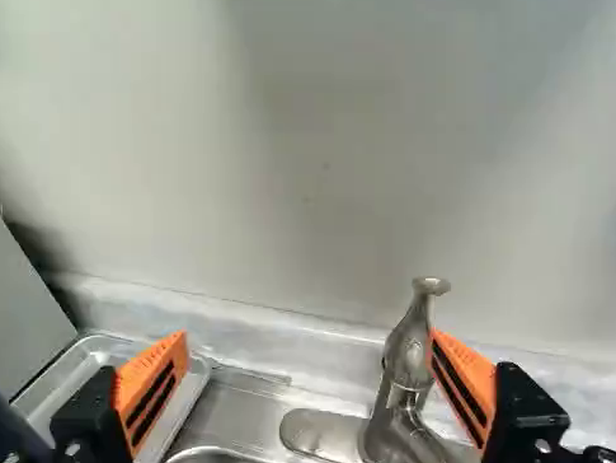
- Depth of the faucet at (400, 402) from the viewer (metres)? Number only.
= 0.254
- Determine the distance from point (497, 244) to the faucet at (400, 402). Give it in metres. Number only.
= 0.178
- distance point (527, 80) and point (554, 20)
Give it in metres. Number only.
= 0.036
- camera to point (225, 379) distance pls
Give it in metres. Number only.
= 0.421
